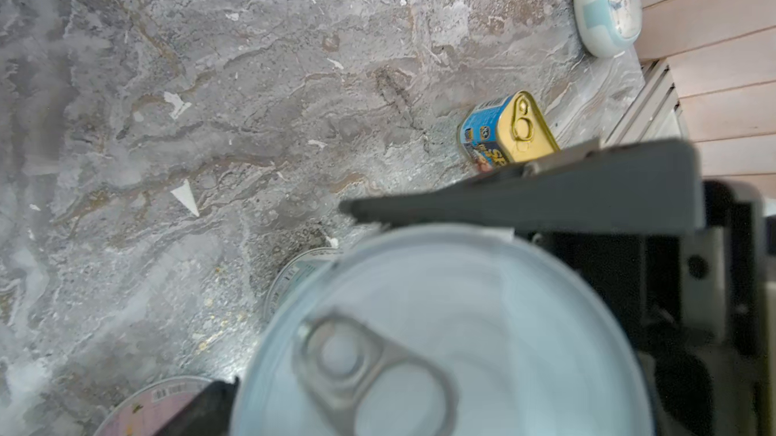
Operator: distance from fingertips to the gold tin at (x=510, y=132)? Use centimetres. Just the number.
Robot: 24.2
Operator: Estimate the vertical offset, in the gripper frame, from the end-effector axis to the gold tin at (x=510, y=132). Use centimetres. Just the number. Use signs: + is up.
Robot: -2.1
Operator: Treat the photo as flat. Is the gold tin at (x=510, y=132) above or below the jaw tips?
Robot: above
